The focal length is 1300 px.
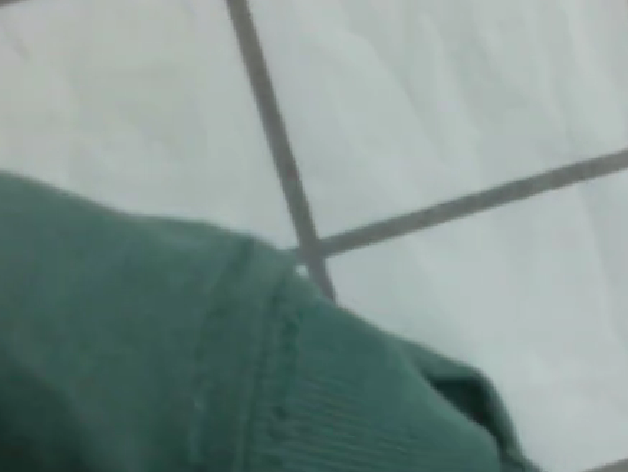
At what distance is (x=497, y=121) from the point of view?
0.17 meters

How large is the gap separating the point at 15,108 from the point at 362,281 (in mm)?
47

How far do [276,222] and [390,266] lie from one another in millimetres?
15

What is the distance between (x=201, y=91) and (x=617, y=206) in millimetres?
54

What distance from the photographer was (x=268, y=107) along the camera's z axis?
0.17 meters

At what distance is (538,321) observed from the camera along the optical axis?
167 millimetres

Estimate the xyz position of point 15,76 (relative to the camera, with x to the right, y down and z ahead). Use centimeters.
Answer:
(-3.6, -1.9, 16.5)

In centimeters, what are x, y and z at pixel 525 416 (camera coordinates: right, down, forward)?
(2.8, 2.4, 16.9)

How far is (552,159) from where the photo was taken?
166 mm

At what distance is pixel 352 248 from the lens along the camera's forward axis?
0.17m

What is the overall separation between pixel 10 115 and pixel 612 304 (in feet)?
0.26

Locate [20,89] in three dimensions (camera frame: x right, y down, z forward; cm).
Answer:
(-3.5, -1.7, 16.5)

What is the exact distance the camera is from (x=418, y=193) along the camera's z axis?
6.54 inches

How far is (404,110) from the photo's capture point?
0.17 meters

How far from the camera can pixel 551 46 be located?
0.16 meters

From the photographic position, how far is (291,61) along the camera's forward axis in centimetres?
16.5
